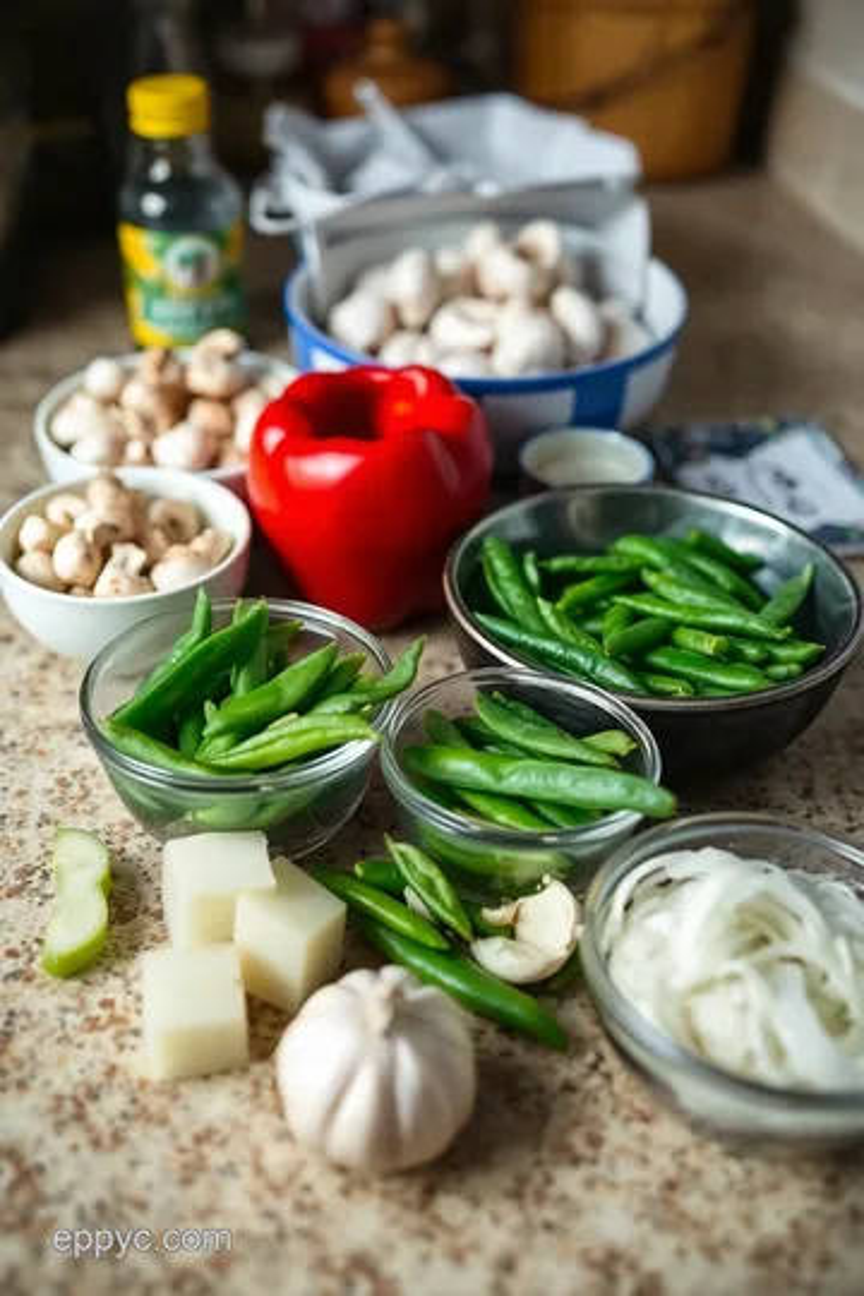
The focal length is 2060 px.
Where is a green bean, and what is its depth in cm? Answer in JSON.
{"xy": [541, 781], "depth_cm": 70.8}
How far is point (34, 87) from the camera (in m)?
1.192
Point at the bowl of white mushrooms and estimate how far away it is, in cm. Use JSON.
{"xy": [498, 325], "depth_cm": 95.1}
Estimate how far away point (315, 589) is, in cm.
85.4
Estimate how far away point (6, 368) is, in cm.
106.6
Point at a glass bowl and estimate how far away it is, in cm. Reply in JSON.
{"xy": [234, 798], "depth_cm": 70.5}
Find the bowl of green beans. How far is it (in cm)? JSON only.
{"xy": [243, 718], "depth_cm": 72.6}
